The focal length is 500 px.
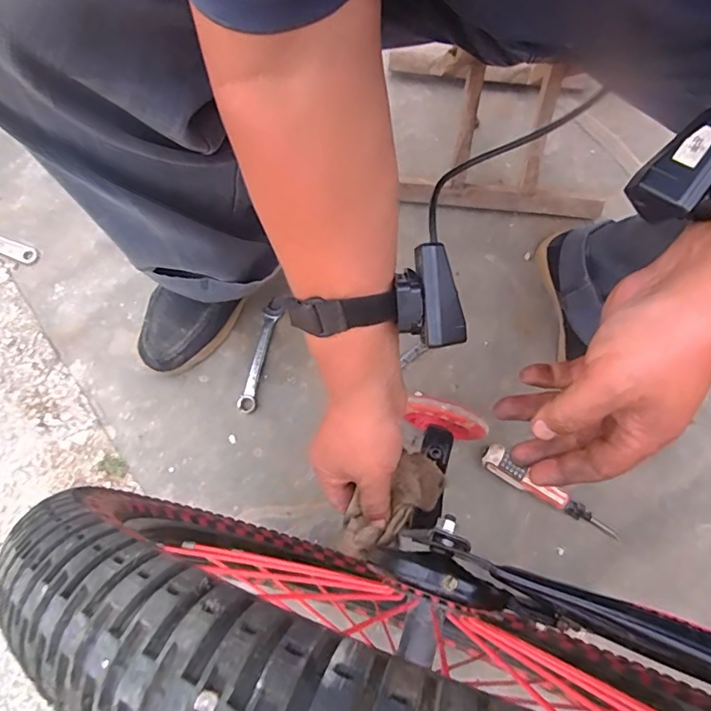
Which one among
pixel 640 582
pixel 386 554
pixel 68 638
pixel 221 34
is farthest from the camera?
pixel 640 582

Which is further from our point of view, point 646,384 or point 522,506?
point 522,506

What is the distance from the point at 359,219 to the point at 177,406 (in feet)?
1.471

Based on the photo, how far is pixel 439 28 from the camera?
37.9 cm

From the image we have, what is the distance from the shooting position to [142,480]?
0.629 metres

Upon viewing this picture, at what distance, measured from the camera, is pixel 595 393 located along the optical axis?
264mm

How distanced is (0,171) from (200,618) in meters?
0.811

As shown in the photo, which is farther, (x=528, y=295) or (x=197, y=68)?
(x=528, y=295)

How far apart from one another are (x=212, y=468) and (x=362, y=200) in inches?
17.63

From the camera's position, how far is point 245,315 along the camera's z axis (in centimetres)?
67.3

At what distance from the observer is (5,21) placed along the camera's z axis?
8.99 inches

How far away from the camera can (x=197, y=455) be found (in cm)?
63.2

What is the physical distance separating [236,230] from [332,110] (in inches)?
9.72

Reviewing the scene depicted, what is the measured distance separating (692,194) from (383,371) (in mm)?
209

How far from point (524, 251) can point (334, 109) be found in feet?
1.712

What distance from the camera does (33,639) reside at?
16.9 centimetres

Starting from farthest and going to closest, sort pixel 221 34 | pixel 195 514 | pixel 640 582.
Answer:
pixel 640 582
pixel 195 514
pixel 221 34

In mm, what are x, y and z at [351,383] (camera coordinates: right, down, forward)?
(-2, 18, 342)

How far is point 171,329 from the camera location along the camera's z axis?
0.631m

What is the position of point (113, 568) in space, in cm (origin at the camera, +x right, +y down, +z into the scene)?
(-8.0, 7.0, 17.2)

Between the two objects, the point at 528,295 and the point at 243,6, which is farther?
the point at 528,295

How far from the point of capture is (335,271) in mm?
307

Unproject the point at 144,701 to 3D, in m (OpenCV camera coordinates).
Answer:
(-0.056, 0.091, 0.139)
